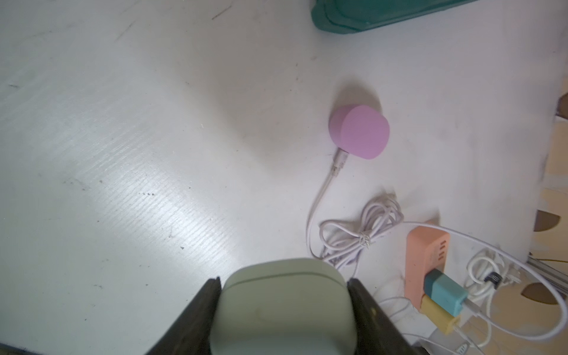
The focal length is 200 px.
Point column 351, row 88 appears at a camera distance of 7.3 inches.
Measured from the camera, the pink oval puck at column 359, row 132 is 7.0 inches away.
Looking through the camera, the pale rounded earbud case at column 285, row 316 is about 2.7 inches away.
